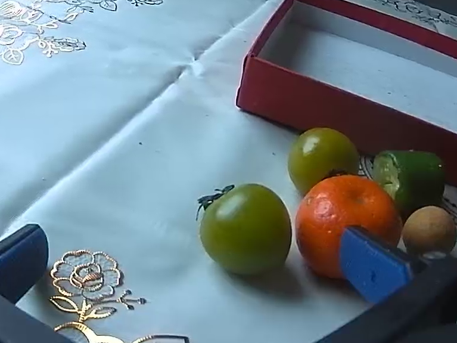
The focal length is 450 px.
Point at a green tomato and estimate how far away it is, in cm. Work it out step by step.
Position in the image: (245, 225)
Opposite edges: (200, 238), (290, 222)
Apparent size = sqrt((290 - 200)**2 + (238 - 222)**2) = 91 px
Physical size ~ 3.4 cm
Depth = focal length * physical size / apparent size = 450 * 3.4 / 91 = 16.8 cm
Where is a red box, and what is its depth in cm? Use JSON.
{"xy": [378, 77], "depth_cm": 32.9}
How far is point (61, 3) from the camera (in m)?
0.362
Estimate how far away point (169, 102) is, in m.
0.259
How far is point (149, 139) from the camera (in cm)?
22.8
